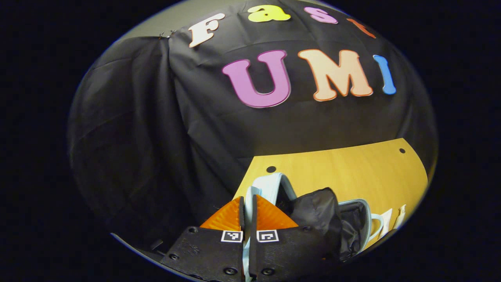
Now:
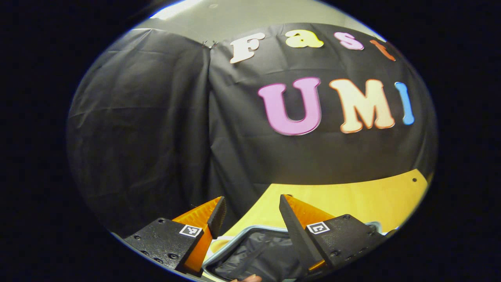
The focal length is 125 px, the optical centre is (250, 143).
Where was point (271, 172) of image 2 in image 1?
[251, 146]
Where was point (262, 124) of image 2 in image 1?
[232, 100]
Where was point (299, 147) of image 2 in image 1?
[274, 119]
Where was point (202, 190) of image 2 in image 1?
[190, 176]
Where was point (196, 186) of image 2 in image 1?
[184, 174]
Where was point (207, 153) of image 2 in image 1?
[186, 139]
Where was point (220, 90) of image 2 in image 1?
[184, 75]
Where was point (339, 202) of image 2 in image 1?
[321, 169]
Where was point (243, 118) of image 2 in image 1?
[212, 99]
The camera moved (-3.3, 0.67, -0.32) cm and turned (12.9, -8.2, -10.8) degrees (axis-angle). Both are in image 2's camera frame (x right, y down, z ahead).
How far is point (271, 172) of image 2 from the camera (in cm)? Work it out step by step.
Same point in image 1: (251, 146)
Lens distortion: too large to triangulate
Estimated depth ~ 72.2 cm
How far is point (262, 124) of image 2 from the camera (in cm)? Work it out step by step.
Same point in image 1: (232, 100)
Lens distortion: too large to triangulate
Estimated depth ~ 66.0 cm
